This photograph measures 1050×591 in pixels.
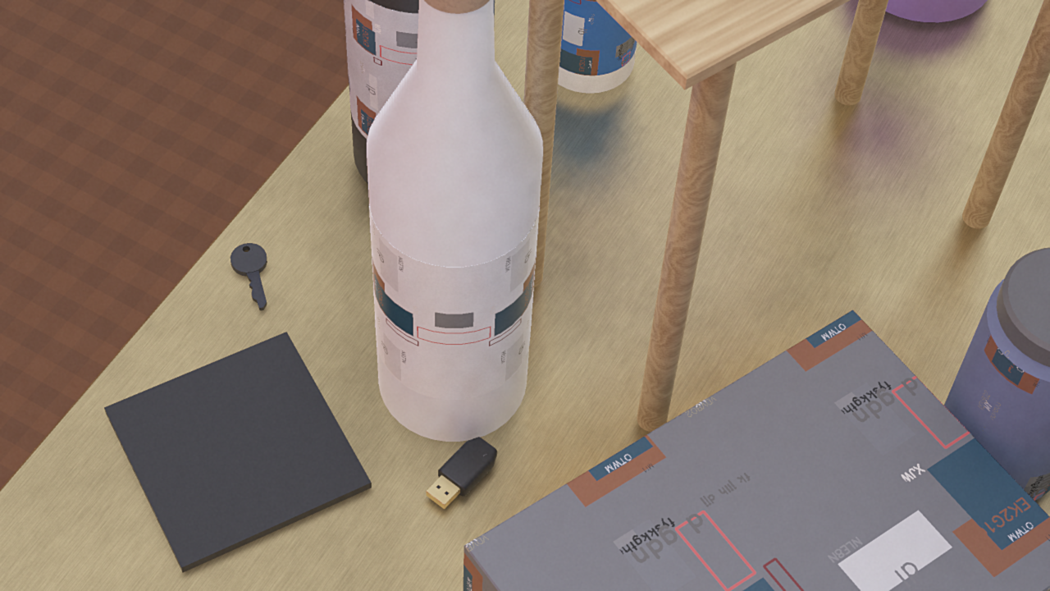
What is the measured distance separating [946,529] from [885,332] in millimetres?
164

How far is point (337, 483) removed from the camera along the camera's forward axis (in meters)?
0.905

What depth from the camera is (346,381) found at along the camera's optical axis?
0.945 metres

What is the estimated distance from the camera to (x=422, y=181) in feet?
2.521

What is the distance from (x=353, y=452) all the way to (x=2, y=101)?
1320 millimetres

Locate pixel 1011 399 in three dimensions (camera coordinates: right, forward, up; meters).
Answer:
(0.221, 0.842, -0.047)

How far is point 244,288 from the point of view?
38.42 inches

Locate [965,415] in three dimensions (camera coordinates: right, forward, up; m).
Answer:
(0.209, 0.879, -0.057)

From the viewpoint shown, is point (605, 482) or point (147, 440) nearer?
point (605, 482)

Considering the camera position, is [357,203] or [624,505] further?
[357,203]

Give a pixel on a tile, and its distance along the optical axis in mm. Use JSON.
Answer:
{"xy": [236, 451], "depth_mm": 914}

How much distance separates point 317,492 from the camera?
2.960 feet

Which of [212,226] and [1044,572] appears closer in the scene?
[1044,572]

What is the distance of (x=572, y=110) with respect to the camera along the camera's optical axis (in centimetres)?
105.4

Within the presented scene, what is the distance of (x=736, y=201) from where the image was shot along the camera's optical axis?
1.021 metres

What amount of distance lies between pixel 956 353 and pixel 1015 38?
0.234 metres

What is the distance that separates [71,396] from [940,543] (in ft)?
4.038

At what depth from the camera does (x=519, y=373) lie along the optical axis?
2.993 ft
